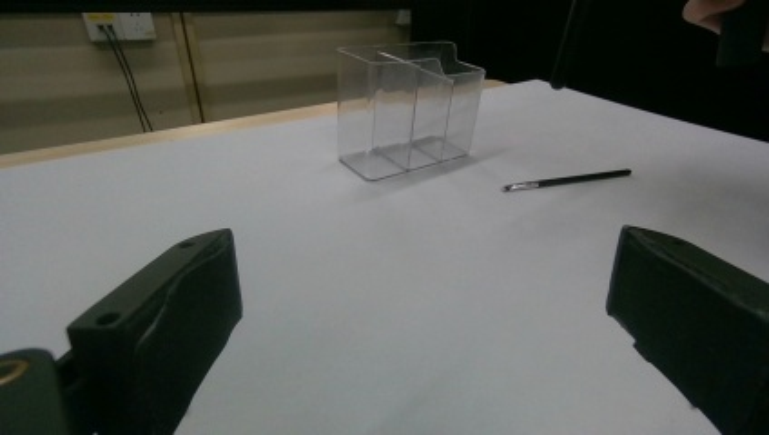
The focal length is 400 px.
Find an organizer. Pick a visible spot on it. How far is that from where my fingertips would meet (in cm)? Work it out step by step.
Where the fingertips would meet: at (418, 244), depth ≈ 11.4 cm
Organizer: at (408, 89), depth ≈ 31.5 cm
Ahead = object depth - fingertip depth = 31.5 - 11.4 = 20.1 cm
Right of the fingertips ≈ 1.0 cm
Down from the fingertips ≈ -11.0 cm
Straight-line distance = √(ahead² + right² + down²) = √(20.1² + 1.0² + (-11.0)²) = 22.9 cm
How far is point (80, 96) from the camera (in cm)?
117.4
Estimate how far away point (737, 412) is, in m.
0.064
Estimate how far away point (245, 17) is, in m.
1.361
